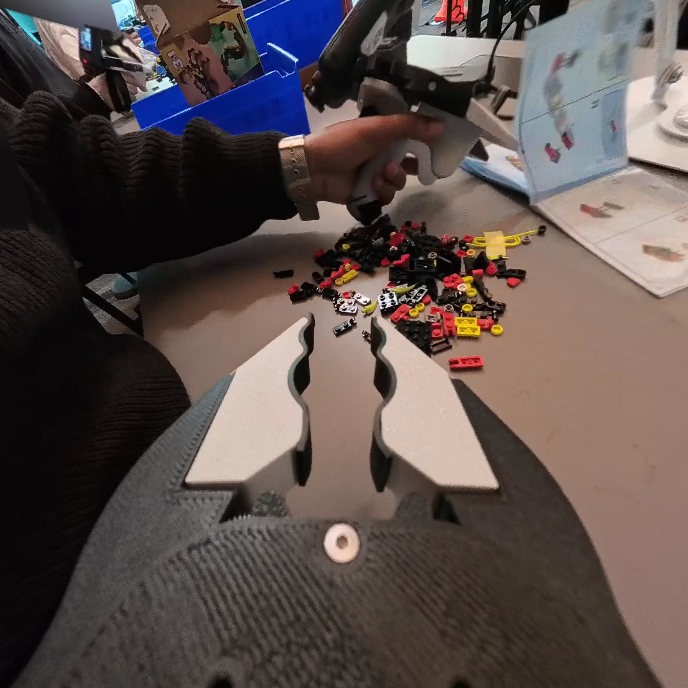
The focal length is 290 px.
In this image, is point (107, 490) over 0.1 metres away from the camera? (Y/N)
Y
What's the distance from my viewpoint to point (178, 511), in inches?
2.3 inches
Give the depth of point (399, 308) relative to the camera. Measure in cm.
25.2 centimetres
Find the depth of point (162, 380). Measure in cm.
25.6 centimetres
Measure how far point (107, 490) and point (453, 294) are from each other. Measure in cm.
28.6 centimetres
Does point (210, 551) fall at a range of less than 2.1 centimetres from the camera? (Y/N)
N
